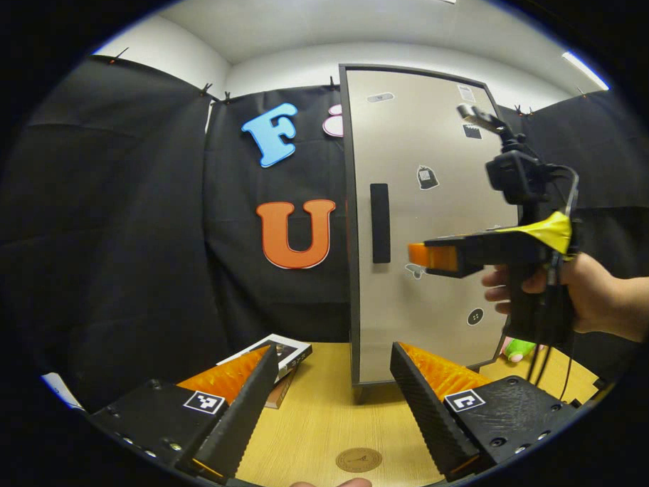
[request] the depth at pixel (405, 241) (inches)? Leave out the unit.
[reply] 15.1
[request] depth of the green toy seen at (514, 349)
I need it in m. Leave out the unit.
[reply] 0.457
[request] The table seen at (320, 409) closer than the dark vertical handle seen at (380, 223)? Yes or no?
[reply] no
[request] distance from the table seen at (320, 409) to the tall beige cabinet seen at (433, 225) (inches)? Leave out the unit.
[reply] 22.9
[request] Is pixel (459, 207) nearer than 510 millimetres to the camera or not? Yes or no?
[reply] yes
